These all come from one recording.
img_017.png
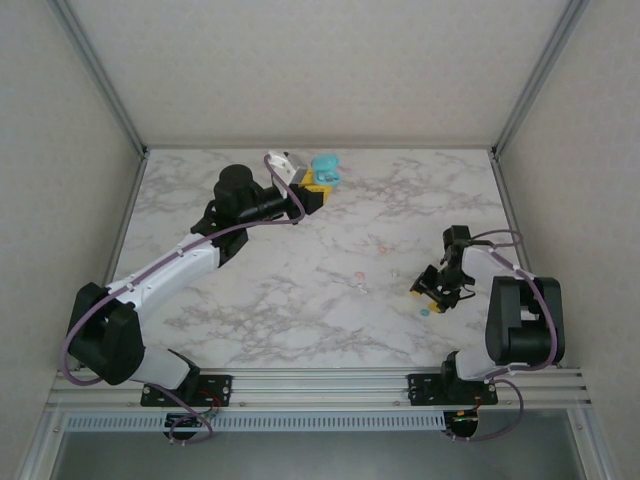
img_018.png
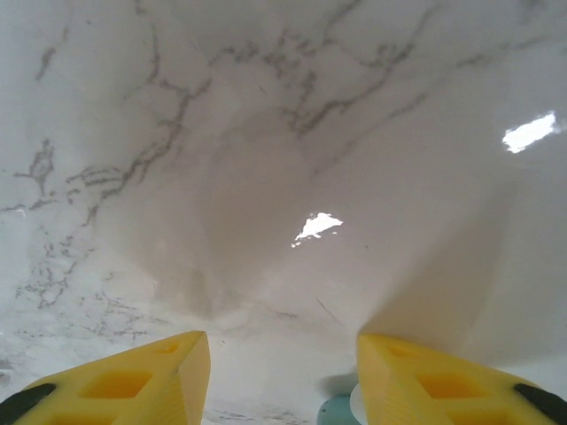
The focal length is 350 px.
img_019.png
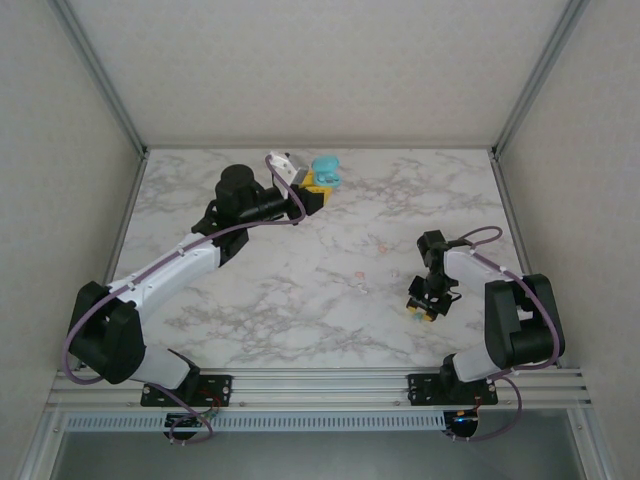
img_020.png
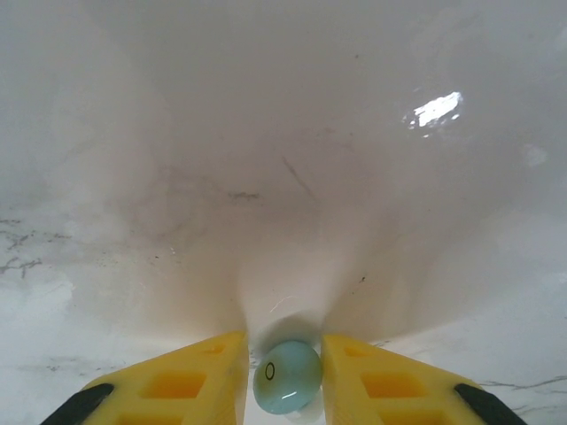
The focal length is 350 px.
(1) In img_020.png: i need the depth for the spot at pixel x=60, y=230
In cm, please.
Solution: 7.3cm
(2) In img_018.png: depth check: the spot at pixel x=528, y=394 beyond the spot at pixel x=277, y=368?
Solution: no
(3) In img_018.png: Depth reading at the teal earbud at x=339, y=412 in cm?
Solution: 10.4cm
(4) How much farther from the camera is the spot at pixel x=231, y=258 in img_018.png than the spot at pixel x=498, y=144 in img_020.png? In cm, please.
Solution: 2.4cm
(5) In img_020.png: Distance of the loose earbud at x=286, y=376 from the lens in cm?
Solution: 8.5cm
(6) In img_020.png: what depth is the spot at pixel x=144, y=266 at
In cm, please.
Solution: 7.9cm
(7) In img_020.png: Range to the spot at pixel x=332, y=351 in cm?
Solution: 7.7cm
